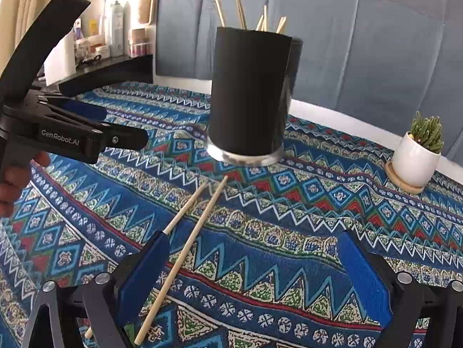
Of the patterned cloth and the small cactus seen at x=426, y=133, the one sitting further away is the small cactus.
Of the potted cactus seen at x=418, y=152 and the black holder seen at x=256, y=65, the one sitting further away is the potted cactus.
The black holder seen at x=256, y=65 is roughly ten centimetres across.
